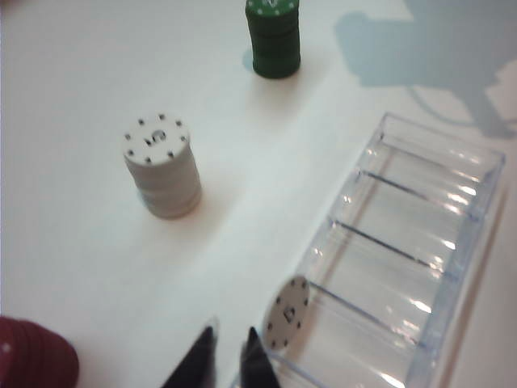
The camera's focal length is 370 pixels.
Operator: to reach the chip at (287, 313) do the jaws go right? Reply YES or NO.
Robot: YES
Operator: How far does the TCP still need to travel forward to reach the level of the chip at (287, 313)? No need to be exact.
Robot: 7 centimeters
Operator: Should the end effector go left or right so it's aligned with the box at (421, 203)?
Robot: right
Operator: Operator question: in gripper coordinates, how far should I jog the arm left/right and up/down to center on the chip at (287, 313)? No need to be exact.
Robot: right by 2 centimeters; down by 6 centimeters
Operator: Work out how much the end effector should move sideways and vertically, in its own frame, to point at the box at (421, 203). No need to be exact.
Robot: right by 11 centimeters; down by 4 centimeters
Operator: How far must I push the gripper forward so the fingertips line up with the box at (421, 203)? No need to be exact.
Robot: 14 centimeters
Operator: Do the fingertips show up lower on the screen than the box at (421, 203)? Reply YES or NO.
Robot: YES
